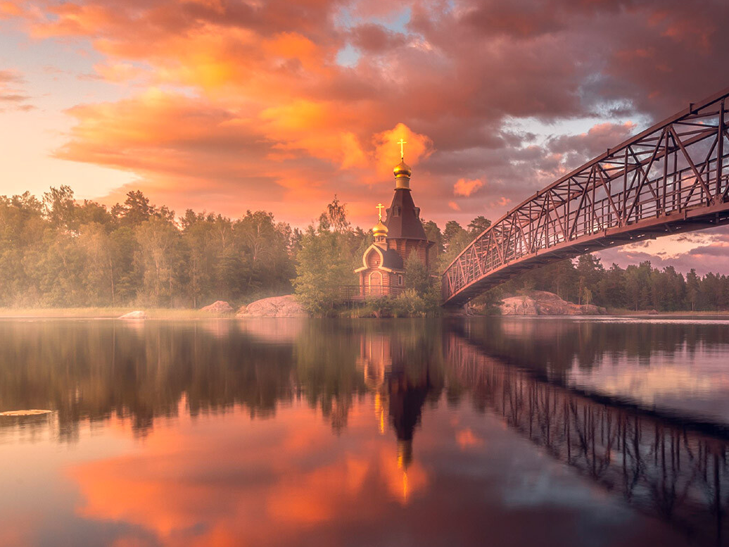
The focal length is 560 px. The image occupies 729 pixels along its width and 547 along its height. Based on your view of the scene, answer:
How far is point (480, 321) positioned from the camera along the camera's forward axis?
74330 millimetres

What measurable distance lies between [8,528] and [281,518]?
12.4 feet

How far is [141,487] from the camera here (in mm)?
10652

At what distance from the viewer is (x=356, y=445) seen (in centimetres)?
1256

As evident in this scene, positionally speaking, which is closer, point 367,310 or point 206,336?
point 206,336

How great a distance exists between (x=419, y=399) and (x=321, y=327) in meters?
40.5

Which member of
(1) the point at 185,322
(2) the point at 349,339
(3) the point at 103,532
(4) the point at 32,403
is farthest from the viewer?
(1) the point at 185,322

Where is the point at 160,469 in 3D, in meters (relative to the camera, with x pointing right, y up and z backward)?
(-3.67, -3.66, -11.61)

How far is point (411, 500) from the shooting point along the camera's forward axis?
9.15 metres

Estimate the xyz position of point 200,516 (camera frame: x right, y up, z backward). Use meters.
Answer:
(-2.31, -3.60, -9.12)

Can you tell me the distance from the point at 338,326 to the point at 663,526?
53.6 m

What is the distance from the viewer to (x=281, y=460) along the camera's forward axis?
11796 mm

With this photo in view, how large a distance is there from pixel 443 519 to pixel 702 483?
469cm

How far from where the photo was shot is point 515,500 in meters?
8.85

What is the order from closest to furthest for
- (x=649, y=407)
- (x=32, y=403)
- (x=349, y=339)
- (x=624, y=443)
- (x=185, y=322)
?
(x=624, y=443) → (x=649, y=407) → (x=32, y=403) → (x=349, y=339) → (x=185, y=322)

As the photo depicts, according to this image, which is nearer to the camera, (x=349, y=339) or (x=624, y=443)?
(x=624, y=443)

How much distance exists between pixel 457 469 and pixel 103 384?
16.1 meters

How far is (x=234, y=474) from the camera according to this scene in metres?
11.1

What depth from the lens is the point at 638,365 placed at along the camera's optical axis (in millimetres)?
24100

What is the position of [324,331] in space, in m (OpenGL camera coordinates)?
(-3.03, -5.07, -51.06)

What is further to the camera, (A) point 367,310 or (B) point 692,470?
(A) point 367,310

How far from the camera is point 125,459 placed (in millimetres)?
12449

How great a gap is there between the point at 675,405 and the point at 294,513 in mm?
12070
